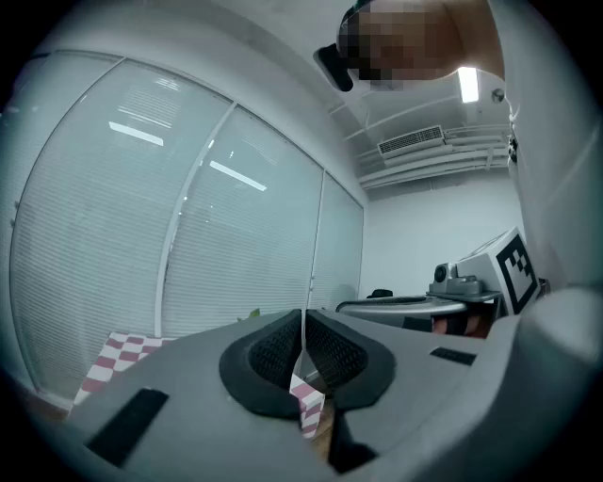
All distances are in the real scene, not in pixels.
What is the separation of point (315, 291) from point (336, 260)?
1.503 ft

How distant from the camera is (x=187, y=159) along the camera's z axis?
2.042 ft

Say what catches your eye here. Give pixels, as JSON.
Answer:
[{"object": "glass wall", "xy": [189, 235]}]

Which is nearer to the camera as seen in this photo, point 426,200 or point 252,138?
point 252,138

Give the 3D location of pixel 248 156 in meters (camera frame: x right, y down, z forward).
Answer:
(-0.390, -0.610, 0.913)

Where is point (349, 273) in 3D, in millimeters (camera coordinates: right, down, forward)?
(582, 413, 1678)

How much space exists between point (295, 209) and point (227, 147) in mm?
700

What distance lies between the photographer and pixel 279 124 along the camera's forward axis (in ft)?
3.695

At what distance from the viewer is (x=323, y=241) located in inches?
54.85

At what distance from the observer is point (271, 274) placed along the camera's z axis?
97.4cm

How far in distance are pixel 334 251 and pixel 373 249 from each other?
0.865 m

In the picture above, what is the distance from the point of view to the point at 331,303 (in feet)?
4.529

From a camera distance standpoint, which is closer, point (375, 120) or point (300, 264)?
point (300, 264)

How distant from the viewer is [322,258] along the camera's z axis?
1.354 m

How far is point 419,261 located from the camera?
5.131 ft

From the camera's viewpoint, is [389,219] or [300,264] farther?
[389,219]

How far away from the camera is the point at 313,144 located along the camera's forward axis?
1.452 m

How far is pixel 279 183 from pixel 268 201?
0.691 feet
